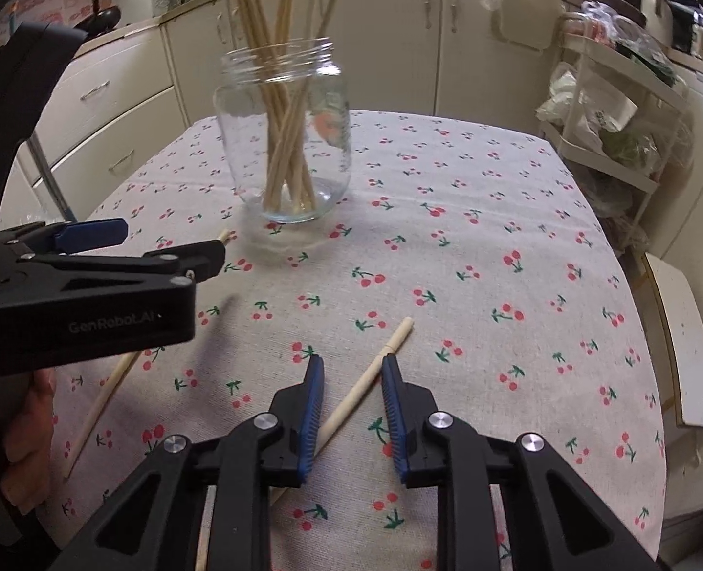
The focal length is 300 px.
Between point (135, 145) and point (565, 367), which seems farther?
point (135, 145)

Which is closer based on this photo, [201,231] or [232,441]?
[232,441]

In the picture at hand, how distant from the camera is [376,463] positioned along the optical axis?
103 millimetres

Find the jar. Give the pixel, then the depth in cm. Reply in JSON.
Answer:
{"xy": [286, 134], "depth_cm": 15.3}

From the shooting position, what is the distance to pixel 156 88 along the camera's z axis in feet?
2.92

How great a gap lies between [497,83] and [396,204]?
814 millimetres

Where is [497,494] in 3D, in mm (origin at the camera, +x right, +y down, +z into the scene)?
(58, 83, 88)

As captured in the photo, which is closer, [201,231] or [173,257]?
[173,257]

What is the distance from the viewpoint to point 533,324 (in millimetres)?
140

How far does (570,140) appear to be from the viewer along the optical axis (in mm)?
523

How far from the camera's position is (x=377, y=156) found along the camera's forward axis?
0.26m

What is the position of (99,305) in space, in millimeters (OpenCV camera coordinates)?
(-72, 5, 63)

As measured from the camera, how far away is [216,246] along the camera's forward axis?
0.14 m

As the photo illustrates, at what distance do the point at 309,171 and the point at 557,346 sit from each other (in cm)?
17.5

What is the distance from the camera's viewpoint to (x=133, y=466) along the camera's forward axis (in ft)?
0.31

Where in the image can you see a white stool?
[684,345]

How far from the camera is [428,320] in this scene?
14.7cm

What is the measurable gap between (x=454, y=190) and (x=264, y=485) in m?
0.23
